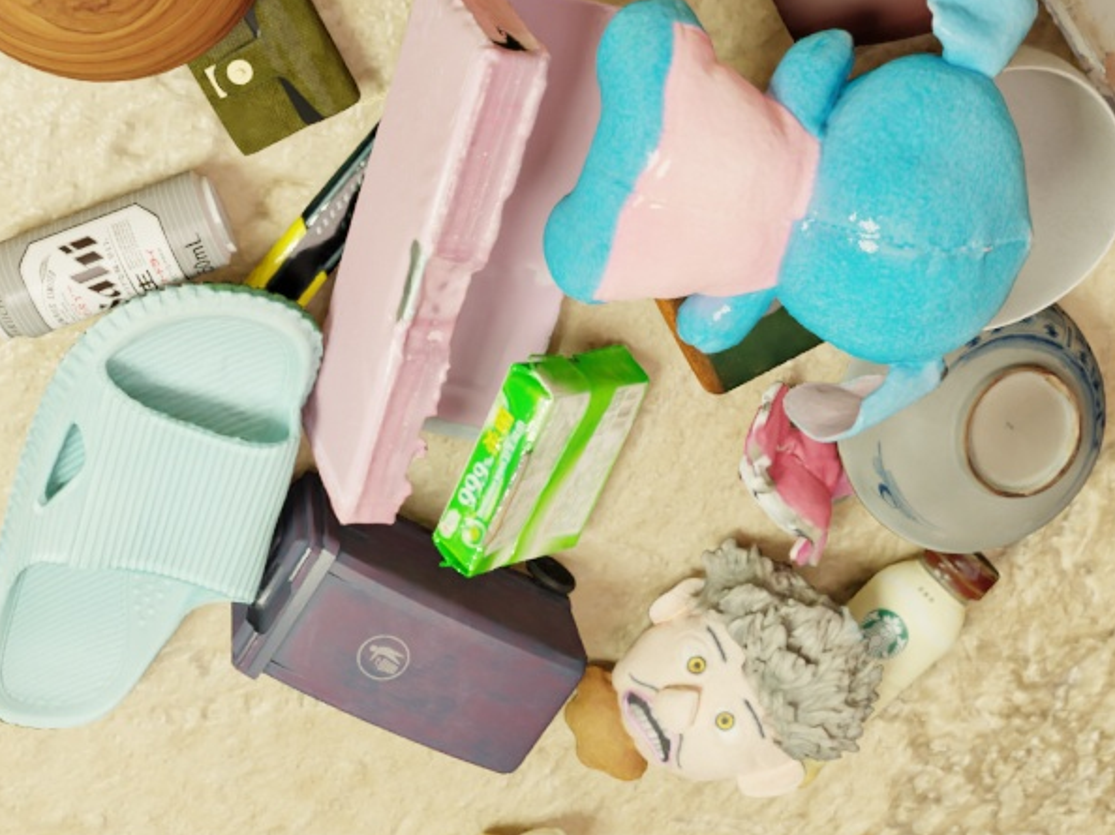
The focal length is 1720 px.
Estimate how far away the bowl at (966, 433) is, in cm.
85.9
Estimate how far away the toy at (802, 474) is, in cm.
87.8
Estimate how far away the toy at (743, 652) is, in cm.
90.3
